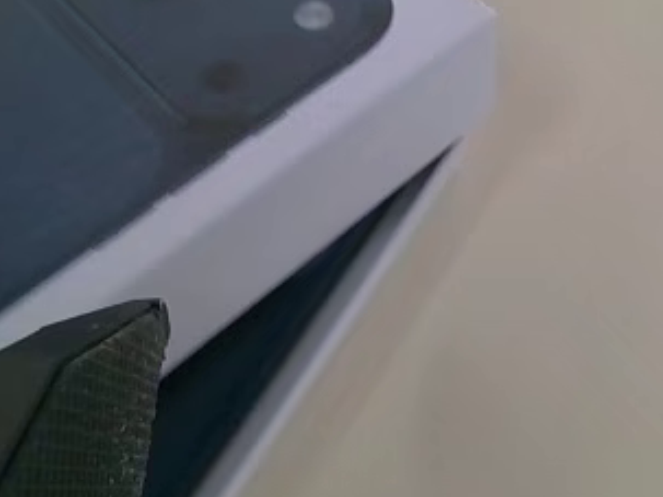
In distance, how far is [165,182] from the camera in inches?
5.50

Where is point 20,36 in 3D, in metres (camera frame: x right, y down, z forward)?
(-0.055, -0.038, 0.158)

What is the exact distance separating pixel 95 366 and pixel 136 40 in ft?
0.292

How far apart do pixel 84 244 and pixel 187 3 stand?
5.1cm

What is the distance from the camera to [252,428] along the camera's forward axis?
0.531 ft

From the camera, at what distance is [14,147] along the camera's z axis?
0.478 ft

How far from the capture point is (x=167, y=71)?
0.151m

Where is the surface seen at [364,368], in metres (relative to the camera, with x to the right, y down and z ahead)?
(0.007, 0.025, 0.176)

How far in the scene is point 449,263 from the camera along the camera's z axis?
0.184 m

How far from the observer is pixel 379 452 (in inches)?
6.72

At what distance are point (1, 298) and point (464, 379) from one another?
0.091 meters

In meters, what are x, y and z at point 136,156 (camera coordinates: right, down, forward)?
(-0.031, -0.015, 0.143)

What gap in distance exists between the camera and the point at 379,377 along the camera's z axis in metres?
0.175

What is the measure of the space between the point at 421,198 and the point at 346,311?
30 mm

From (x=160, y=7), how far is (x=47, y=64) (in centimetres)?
2.2

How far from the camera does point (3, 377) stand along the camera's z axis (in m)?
0.075

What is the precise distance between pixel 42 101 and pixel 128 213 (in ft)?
0.096

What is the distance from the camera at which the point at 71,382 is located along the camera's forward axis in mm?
76
